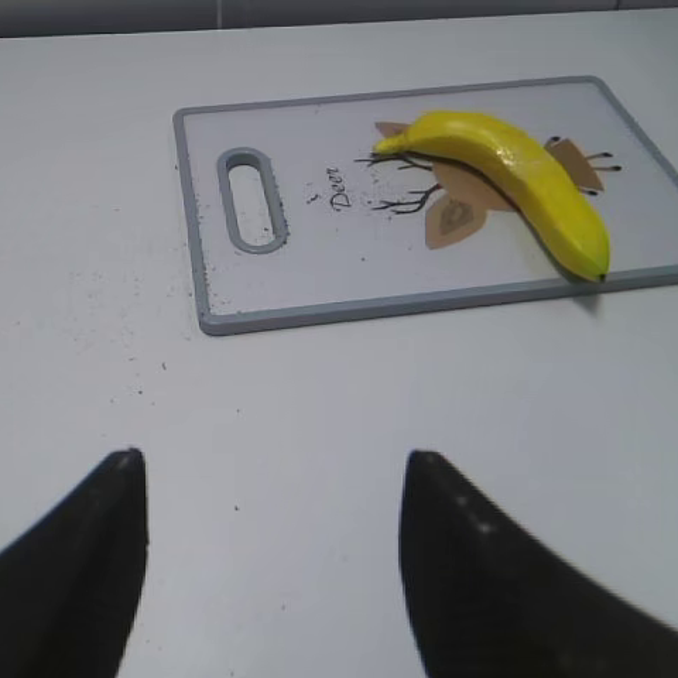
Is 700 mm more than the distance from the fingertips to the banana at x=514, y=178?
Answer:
yes
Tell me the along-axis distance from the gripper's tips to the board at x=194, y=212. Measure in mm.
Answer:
380 mm or so.
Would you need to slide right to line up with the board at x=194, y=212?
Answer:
no
